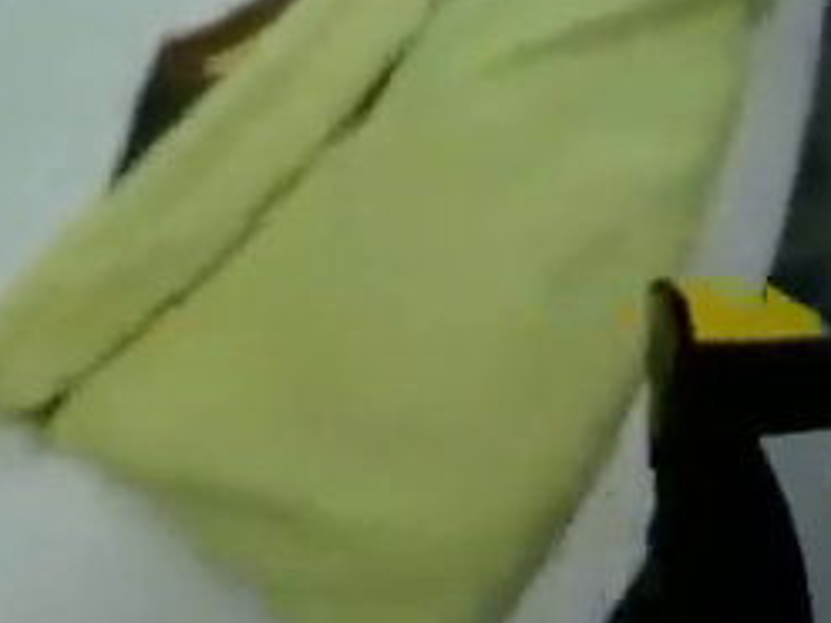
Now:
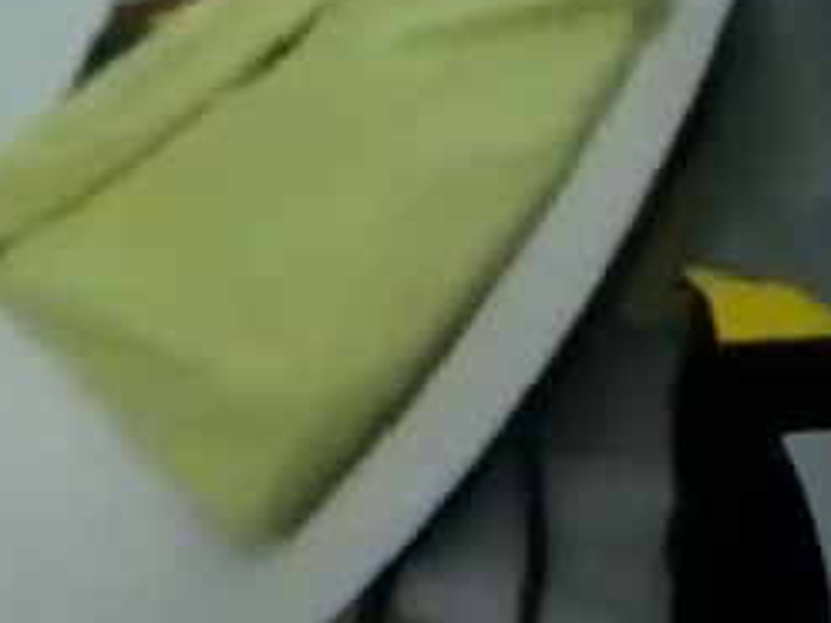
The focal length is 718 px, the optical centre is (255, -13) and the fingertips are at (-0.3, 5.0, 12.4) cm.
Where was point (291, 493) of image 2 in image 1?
out of view
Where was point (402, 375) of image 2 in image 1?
[564, 491]
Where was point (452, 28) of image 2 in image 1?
[563, 42]
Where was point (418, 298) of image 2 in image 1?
[576, 394]
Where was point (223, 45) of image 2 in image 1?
[307, 91]
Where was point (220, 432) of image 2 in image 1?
[359, 592]
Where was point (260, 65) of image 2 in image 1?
[357, 110]
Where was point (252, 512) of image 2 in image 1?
out of view
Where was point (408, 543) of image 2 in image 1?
out of view
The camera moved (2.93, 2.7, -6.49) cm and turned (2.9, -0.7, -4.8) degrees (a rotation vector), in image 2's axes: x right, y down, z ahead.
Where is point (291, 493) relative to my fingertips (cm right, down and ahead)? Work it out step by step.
Same point in image 1: out of view, so can't triangulate
Estimated depth ~ 17.9 cm
Right of the camera ~ 1.1 cm
Down from the camera ~ 15.5 cm
From the fingertips = (right, down, depth) - fingertips = (1.1, 15.5, 17.9) - (-0.3, 5.0, 12.4) = (1.4, 10.5, 5.5) cm
Would closing now pinch that exact spot? no
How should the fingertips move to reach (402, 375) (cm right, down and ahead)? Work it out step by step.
Same point in image 1: (564, 491)
Lens distortion: too large to triangulate
Estimated depth ~ 20.9 cm
Right of the camera ~ 4.9 cm
Down from the camera ~ 12.9 cm
From the fingertips = (right, down, depth) - fingertips = (4.9, 12.9, 20.9) - (-0.3, 5.0, 12.4) = (5.2, 7.9, 8.5) cm
Would closing now pinch that exact spot? no
